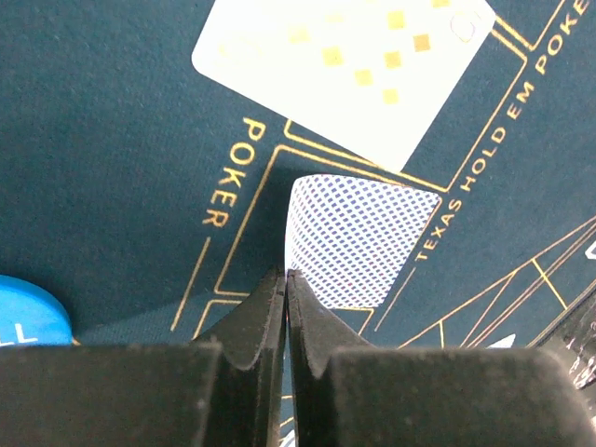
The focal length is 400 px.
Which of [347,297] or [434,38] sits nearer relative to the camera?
[434,38]

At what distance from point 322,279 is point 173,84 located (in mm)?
96

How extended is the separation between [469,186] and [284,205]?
9.3 centimetres

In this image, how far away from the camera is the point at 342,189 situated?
0.479 feet

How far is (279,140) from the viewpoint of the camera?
12.7cm

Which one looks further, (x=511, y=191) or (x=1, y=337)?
(x=511, y=191)

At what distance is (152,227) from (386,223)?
89 mm

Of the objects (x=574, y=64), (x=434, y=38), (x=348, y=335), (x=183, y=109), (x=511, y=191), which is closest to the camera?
(x=348, y=335)

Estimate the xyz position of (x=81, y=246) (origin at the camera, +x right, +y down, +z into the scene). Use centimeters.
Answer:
(-6.3, 0.7, 11.6)

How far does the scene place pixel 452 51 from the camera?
0.458ft

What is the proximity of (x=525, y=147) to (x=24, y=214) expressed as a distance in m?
0.20

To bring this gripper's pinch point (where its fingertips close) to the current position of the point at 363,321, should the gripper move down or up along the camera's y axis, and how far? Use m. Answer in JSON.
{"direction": "down", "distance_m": 0.030}

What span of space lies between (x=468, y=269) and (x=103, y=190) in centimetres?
18.7

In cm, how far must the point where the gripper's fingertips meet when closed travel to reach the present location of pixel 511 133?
11.8

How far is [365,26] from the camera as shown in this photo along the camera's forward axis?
0.396 feet

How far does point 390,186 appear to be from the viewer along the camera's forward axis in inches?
6.12

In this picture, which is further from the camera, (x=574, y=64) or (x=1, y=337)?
(x=574, y=64)

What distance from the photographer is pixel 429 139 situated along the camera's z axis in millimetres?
157

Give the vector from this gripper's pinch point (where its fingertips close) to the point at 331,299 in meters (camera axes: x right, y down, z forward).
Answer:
(0.020, 0.014, 0.027)

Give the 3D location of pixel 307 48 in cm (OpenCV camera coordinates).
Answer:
(0.3, -5.0, 11.6)

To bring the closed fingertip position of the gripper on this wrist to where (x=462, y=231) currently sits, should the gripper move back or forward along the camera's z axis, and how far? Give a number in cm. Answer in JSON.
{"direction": "forward", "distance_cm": 4.9}

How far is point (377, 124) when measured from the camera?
14.1cm

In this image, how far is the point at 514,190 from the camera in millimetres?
201

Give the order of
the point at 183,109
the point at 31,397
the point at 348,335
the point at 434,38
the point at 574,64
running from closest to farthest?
the point at 31,397 → the point at 348,335 → the point at 183,109 → the point at 434,38 → the point at 574,64

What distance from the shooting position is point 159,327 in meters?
0.14

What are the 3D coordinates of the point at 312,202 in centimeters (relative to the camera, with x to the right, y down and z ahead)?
(0.5, -0.7, 14.3)
